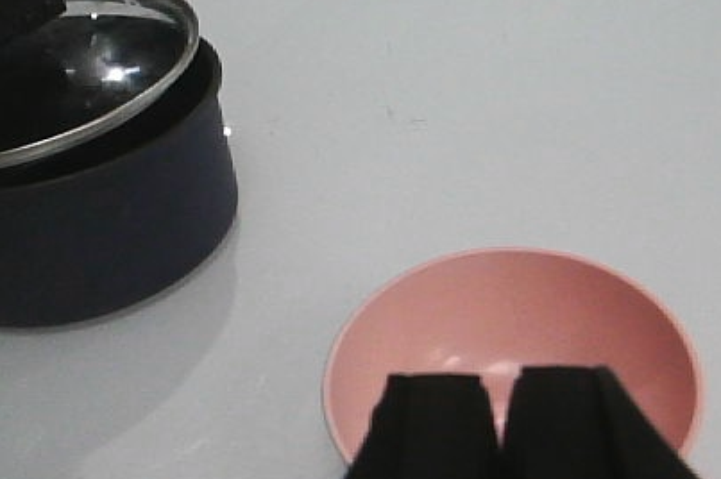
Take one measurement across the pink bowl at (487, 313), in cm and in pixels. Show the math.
Real size ≈ 13.3 cm
Edges: (330, 357), (691, 347)
Size in the image = sqrt((691 - 330)^2 + (357 - 347)^2) = 361 px
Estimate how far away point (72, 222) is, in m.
0.378
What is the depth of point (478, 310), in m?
0.373
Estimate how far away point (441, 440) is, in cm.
9.5
